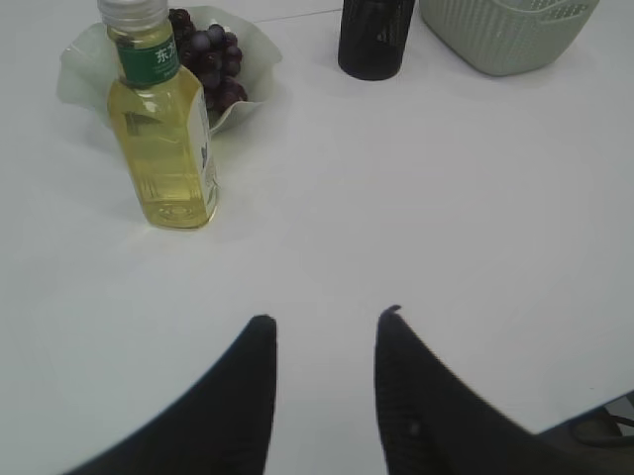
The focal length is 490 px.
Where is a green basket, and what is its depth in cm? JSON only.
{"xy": [505, 37], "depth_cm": 55.2}
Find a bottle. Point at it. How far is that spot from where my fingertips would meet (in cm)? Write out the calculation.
Where the fingertips would meet: at (326, 349), depth ≈ 12.0 cm
Bottle: at (157, 109), depth ≈ 33.9 cm
Ahead = object depth - fingertip depth = 33.9 - 12.0 = 21.9 cm
Right of the fingertips ≈ -11.3 cm
Down from the fingertips ≈ -10.9 cm
Distance = sqrt(ahead^2 + right^2 + down^2) = sqrt(21.9^2 + (-11.3)^2 + (-10.9)^2) = 26.9 cm
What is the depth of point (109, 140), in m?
0.500
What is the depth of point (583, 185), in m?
0.493
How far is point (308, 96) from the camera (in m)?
0.562
